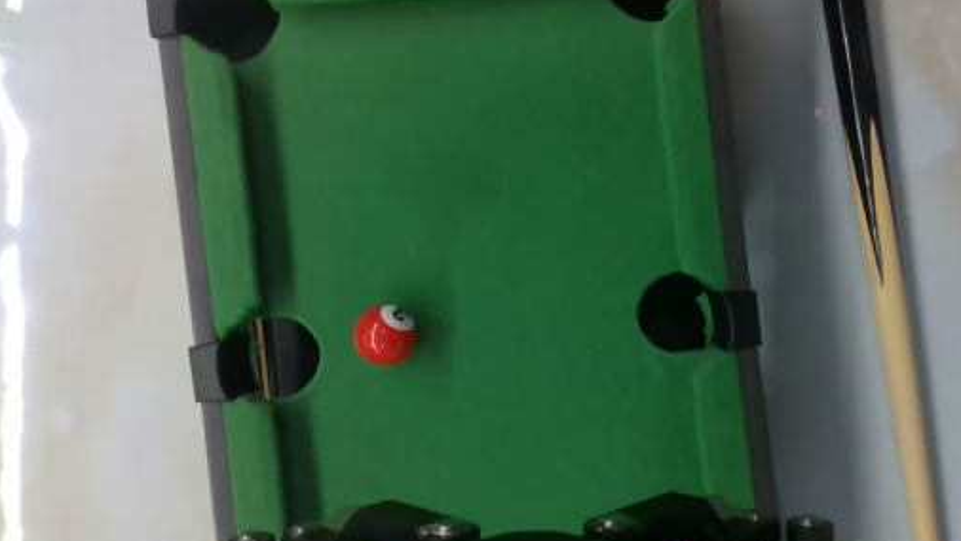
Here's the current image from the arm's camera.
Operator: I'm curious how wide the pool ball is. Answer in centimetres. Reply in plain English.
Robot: About 2.4 cm, judging by the image.
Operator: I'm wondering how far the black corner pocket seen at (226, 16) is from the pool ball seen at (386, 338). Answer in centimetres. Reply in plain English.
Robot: Close to 15.3 cm.
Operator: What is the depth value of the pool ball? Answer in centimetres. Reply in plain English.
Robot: It's roughly 34.6 cm from the lens.
